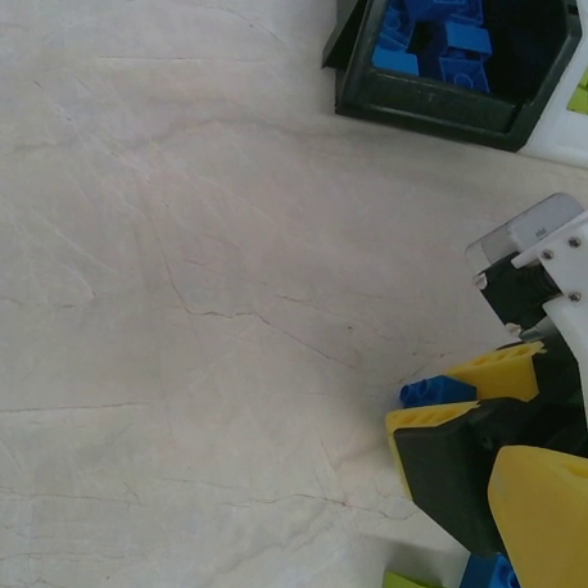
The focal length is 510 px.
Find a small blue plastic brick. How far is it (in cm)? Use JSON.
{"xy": [434, 392], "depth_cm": 24.4}
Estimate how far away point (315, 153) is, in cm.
30.4
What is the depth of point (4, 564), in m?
0.21
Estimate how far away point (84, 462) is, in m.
0.23
